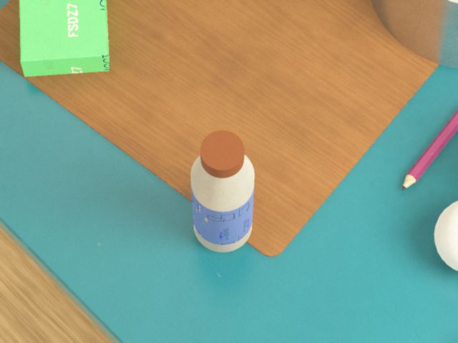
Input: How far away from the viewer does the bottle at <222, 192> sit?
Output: 34.0 inches.
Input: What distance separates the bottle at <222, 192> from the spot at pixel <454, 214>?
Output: 7.0 inches.
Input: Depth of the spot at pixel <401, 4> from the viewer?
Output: 38.9 inches.
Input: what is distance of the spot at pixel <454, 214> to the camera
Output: 36.1 inches.
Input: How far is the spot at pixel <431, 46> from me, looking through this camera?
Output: 39.7 inches.
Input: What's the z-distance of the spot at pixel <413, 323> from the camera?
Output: 36.7 inches.
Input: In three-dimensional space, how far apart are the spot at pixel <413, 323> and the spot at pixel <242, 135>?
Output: 7.9 inches.
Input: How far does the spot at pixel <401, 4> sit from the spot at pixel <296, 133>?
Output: 5.2 inches.
